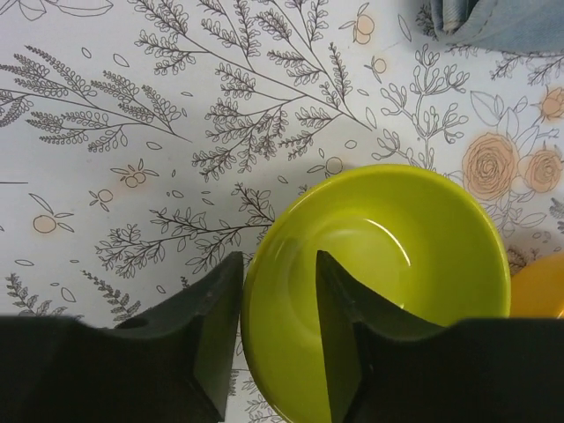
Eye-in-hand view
[INFO] lateral correction for the lime green bowl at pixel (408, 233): Right
[INFO] forward gap from fingertips along the approach axis to the lime green bowl: 0.8 inches
